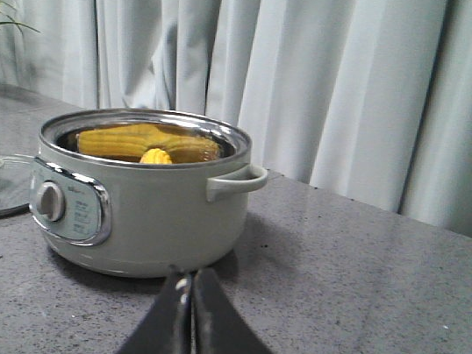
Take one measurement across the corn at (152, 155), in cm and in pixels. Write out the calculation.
Real span ≈ 3.4 cm
Endpoints: (142, 155), (168, 155)
Apparent span = 168 − 142 = 26 px
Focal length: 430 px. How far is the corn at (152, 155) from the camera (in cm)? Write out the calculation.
Depth = focal length × real span ÷ apparent span = 430 × 3.4 ÷ 26 = 56.2 cm
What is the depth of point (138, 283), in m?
0.441
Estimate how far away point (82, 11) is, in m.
1.057
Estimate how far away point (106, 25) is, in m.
1.018
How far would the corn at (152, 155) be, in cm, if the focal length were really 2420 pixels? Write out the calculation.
Depth = focal length × real span ÷ apparent span = 2420 × 3.4 ÷ 26 = 316.5 cm
